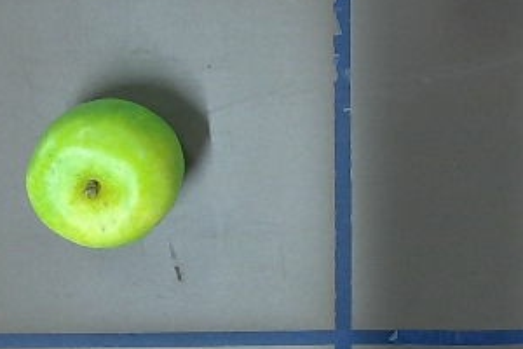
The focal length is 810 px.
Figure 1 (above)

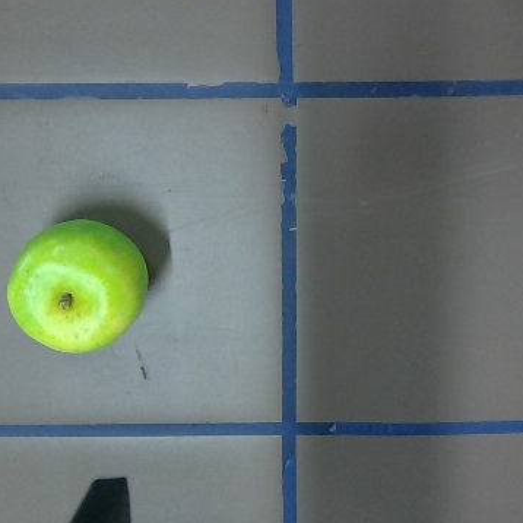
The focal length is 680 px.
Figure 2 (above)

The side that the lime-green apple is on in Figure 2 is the left.
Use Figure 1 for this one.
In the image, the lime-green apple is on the left.
